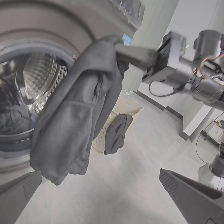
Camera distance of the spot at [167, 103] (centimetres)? 244.4 cm
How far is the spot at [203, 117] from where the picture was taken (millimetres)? 1524 mm
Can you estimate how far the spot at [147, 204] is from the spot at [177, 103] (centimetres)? 219.5 cm
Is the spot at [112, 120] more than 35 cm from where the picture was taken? yes
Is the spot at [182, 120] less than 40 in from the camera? no
